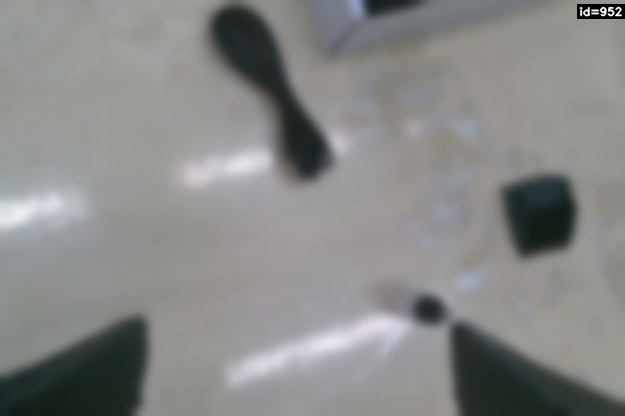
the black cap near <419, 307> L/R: right
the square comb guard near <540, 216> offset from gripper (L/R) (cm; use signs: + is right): +16
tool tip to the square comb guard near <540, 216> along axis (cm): 17
